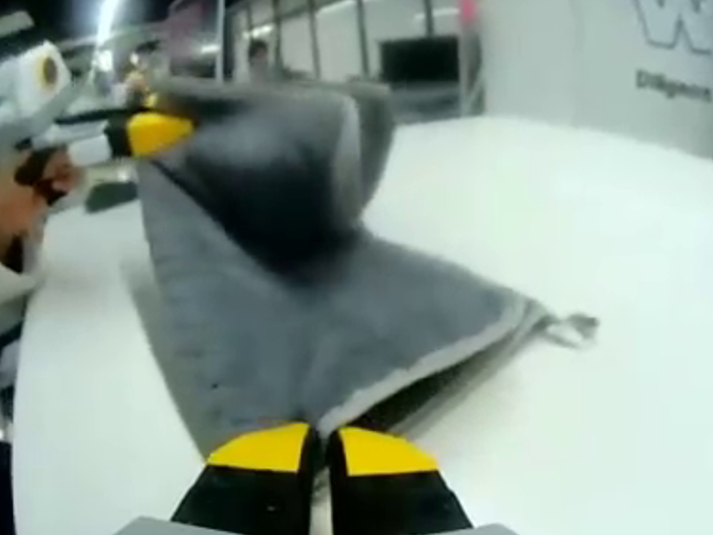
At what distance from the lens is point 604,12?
1.83 meters

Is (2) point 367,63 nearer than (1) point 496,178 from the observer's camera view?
No

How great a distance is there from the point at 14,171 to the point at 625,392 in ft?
1.42

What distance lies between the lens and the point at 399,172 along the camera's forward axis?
56.3cm

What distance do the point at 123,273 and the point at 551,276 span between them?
367 millimetres

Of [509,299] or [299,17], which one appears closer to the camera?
[509,299]

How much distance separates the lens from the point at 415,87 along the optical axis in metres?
2.58

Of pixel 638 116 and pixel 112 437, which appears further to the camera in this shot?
pixel 638 116

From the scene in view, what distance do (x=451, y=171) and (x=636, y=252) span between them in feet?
1.02

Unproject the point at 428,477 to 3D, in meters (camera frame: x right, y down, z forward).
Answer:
(0.018, 0.050, 0.087)

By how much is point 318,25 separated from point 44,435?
549.2 cm

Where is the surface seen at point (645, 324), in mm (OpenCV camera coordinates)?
(201, 42, 223)

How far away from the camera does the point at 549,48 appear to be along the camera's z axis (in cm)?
212.1

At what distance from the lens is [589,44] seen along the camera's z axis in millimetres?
2029

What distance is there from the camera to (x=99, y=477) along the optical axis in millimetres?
140

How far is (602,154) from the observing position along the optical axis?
0.67m

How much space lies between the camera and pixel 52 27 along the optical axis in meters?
3.32
